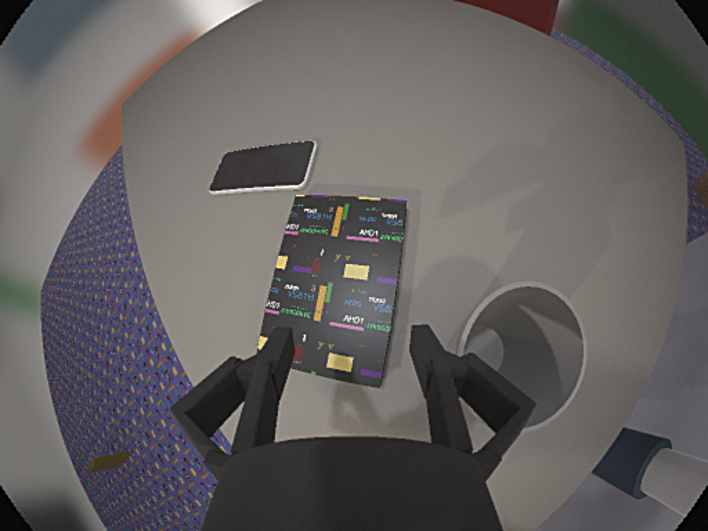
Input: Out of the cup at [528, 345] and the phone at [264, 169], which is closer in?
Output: I'd say the cup.
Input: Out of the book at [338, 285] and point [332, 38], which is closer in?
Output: I'd say the book at [338, 285].
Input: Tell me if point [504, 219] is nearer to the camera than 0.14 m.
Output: No
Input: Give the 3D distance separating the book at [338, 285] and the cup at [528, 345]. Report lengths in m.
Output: Best guess: 0.173 m.
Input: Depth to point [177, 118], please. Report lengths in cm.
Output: Approximately 45.3 cm.
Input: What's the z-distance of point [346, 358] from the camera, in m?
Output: 0.215 m from the camera.
